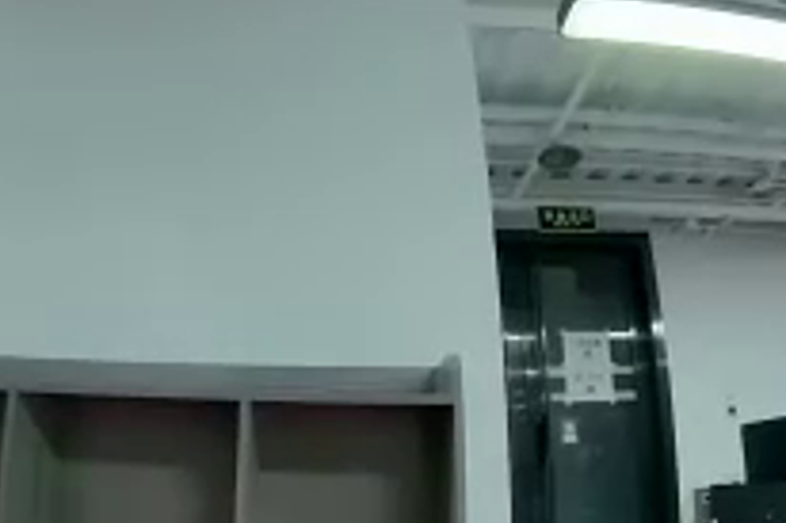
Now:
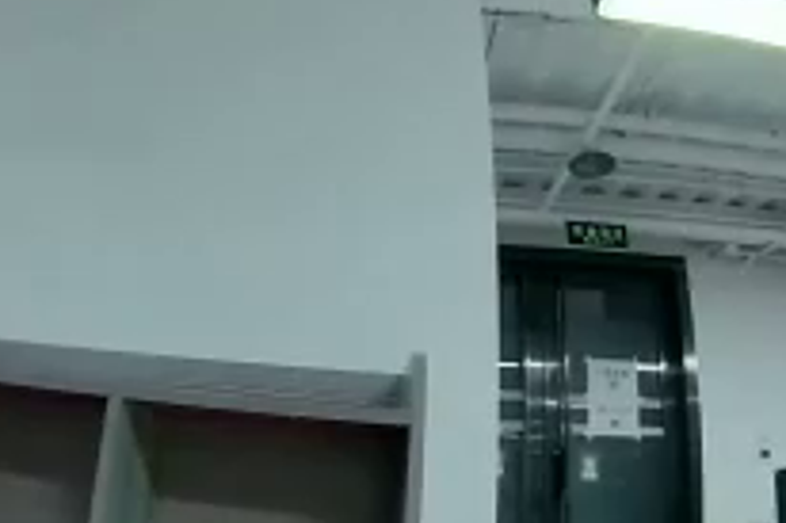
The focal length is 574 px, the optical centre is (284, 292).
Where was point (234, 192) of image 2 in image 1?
[295, 234]
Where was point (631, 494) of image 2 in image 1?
[609, 454]
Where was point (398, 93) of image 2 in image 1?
[415, 148]
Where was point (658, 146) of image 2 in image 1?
[620, 136]
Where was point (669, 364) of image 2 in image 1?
[638, 331]
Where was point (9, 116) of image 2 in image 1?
[91, 171]
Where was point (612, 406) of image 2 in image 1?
[587, 373]
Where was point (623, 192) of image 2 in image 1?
[589, 176]
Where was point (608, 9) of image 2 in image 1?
[574, 29]
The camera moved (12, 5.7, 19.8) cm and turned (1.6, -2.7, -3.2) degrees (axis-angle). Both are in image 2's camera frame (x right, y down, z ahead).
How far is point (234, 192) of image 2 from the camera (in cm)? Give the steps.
In image 1: (295, 234)
Lens distortion: small
Without the rotation = (295, 234) rotated by (-1.6, 2.7, 3.2) degrees = (325, 251)
Disparity in x = 325 - 234 = 91 px
Pixels from centre = 325 - 284 = 41 px
Depth = (focal length * move right - pixels from centre * move ahead) / disparity = (574 * 12 - 41 * 19.8) / 91 = (6888 - 811.8) / 91 = 6076.2 / 91 = 66.8 cm
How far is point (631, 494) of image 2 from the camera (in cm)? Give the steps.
In image 1: (609, 454)
Lens distortion: too large to triangulate
Estimated depth: about 292.3 cm
